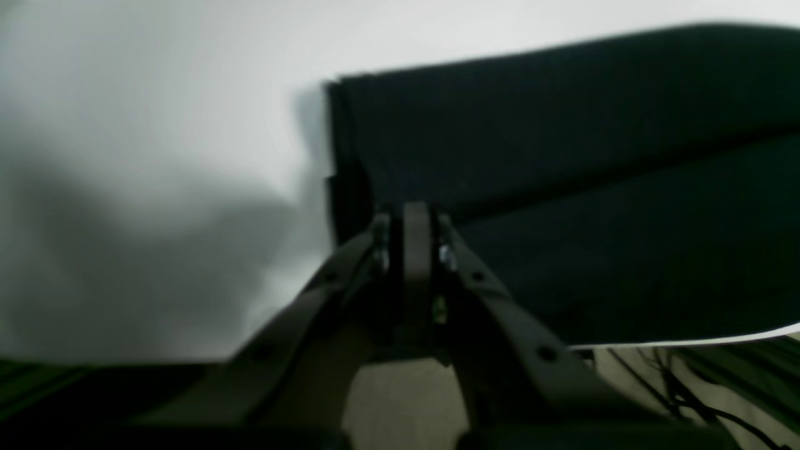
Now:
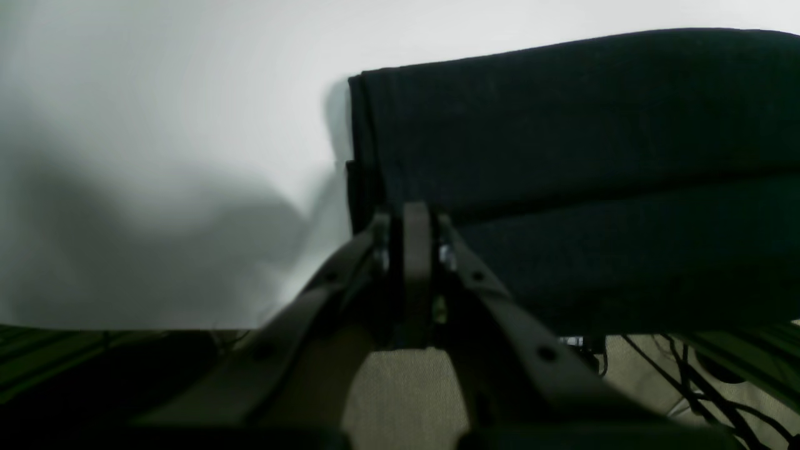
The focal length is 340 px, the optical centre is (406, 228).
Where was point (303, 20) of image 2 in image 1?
[278, 26]
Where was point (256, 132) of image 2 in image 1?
[231, 139]
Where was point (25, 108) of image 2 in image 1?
out of view
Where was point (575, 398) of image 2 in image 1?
on the gripper
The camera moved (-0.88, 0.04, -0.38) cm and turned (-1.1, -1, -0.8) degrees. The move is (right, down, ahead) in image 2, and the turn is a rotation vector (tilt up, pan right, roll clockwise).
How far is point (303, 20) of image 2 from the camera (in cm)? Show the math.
In image 1: (278, 26)
Lens distortion: small
Corrected for the turn = (278, 26) rotated by (1.1, 1, 0.8) degrees = (286, 17)
Shift in x = 286 - 303 = -17 px
Pixels from centre = 286 - 406 = -120 px
Depth = (focal length * move right - pixels from centre * move ahead) / shift = (340 * (-0.88) - (-120) * (-0.38)) / (-17) = (-299.2 - 45.6) / (-17) = -344.8 / (-17) = 20.3 cm
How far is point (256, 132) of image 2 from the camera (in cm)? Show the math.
In image 1: (231, 139)
Lens distortion: small
Corrected for the turn = (231, 139) rotated by (1.1, 1, 0.8) degrees = (239, 130)
Shift in x = 239 - 256 = -17 px
Pixels from centre = 239 - 406 = -167 px
Depth = (focal length * move right - pixels from centre * move ahead) / shift = (340 * (-0.88) - (-167) * (-0.38)) / (-17) = (-299.2 - 63.46) / (-17) = -362.66 / (-17) = 21.3 cm
